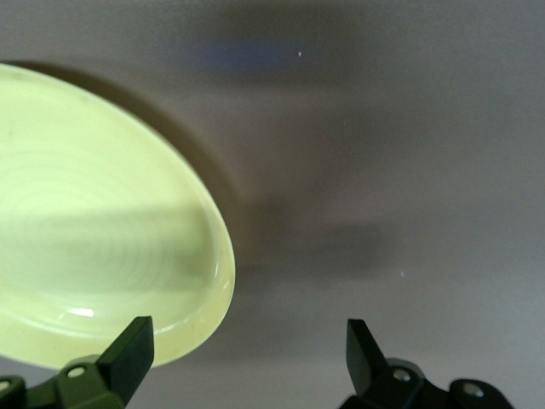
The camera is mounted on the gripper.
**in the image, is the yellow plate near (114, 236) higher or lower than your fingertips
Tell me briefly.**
In the image, the yellow plate near (114, 236) appears higher than the fingertips.

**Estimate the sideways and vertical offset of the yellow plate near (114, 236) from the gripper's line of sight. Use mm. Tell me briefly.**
Slide 77 mm to the left and 41 mm up.

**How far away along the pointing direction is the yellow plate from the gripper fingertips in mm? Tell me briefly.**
22 mm from the fingertips.

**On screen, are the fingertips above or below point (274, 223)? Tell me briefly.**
In the image, the fingertips are below point (274, 223).

